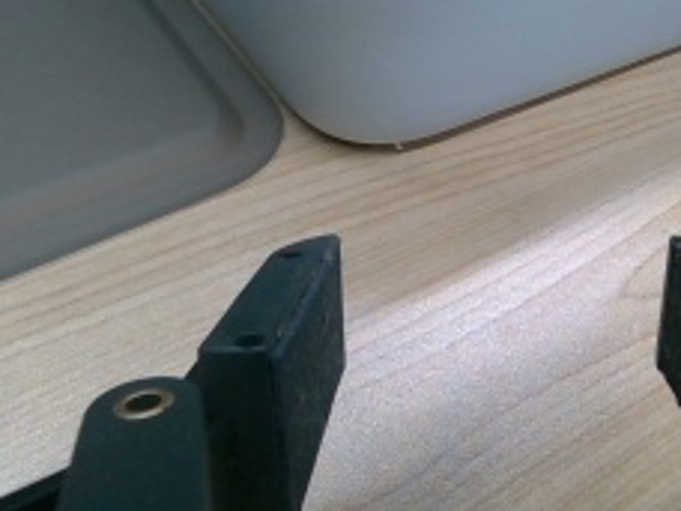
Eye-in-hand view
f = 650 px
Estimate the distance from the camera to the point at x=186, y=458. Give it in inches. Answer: around 2.4 inches
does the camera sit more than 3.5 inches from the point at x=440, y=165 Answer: yes
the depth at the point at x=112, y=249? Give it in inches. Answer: around 6.3 inches
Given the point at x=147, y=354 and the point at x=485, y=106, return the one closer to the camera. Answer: the point at x=147, y=354
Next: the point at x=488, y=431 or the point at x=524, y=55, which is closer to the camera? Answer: the point at x=488, y=431
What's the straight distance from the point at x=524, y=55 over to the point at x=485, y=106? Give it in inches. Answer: around 0.7 inches
